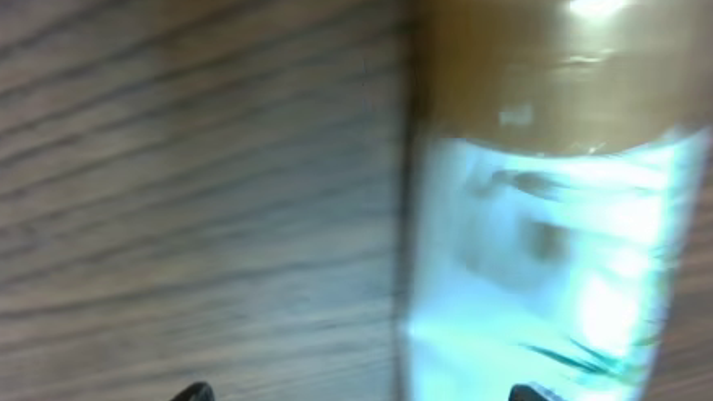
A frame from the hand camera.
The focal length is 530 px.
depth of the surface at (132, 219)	14 cm
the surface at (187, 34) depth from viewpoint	12 cm
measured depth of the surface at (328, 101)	13 cm
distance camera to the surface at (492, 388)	16 cm
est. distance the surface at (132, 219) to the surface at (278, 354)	6 cm
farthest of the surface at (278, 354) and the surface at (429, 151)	The surface at (278, 354)
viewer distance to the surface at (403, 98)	13 cm
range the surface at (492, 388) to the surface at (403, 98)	9 cm
